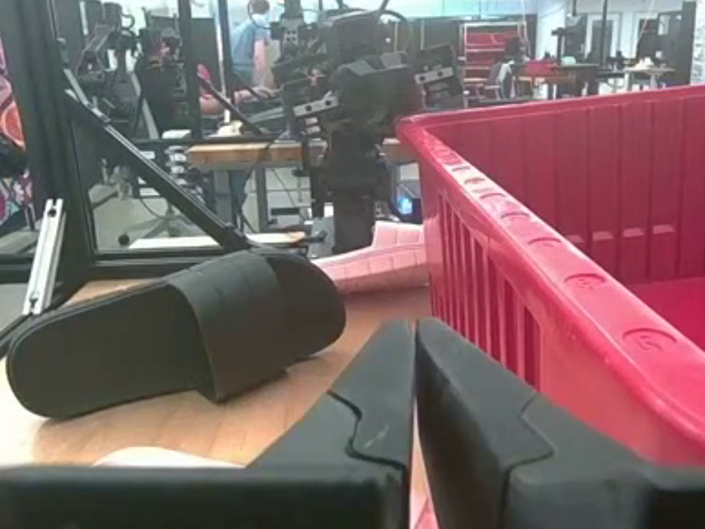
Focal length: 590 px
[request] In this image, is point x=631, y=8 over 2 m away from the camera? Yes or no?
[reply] yes
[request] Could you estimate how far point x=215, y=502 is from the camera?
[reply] approx. 3.5 cm
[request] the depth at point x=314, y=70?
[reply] approx. 59.0 cm
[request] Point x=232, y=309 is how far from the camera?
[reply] approx. 46.6 cm
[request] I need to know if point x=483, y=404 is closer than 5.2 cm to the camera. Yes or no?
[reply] no
